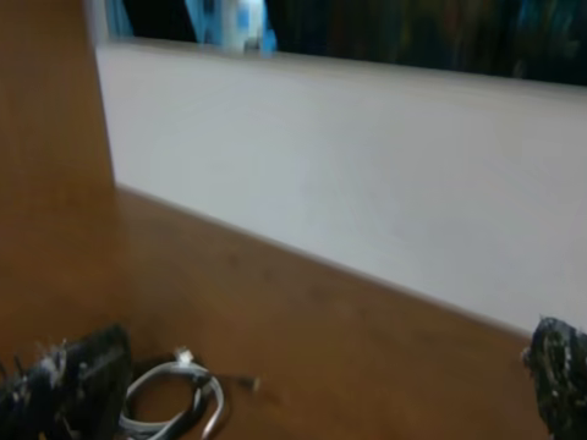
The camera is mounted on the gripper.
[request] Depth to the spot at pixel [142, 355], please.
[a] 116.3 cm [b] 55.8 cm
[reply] b
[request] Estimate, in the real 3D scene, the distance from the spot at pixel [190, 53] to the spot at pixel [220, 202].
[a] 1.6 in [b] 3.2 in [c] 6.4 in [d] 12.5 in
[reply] d
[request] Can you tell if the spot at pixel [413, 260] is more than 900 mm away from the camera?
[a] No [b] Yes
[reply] a
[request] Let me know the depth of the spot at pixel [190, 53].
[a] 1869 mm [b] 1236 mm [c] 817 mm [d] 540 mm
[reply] c
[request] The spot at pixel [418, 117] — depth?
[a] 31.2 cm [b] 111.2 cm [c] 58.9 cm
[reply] c
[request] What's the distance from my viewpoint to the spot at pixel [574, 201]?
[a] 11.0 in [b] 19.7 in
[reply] b
